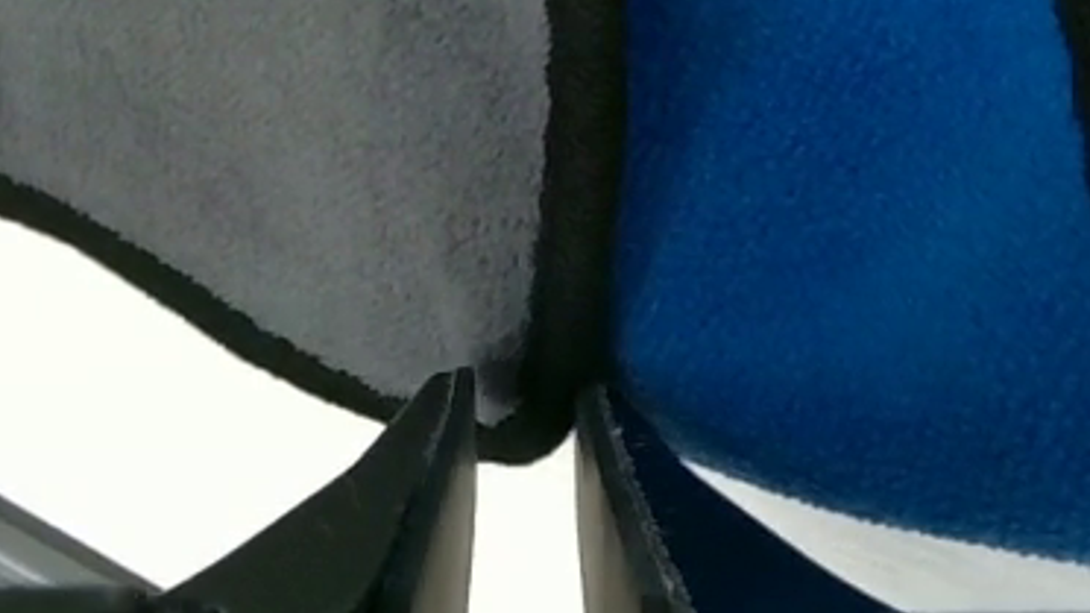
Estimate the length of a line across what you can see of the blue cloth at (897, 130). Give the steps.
True size: about 4.9 cm
Edges: (620, 232), (1066, 69)
Apparent size = sqrt((1066 - 620)^2 + (232 - 69)^2) = 475 px
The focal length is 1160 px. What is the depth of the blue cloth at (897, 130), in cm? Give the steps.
Depth = focal length * true size / apparent size = 1160 * 4.9 / 475 = 12.0 cm
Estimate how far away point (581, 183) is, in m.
0.132
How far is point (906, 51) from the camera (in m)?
0.113
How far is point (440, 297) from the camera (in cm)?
16.0
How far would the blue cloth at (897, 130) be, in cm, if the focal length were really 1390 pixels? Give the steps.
Depth = focal length * true size / apparent size = 1390 * 4.9 / 475 = 14.3 cm
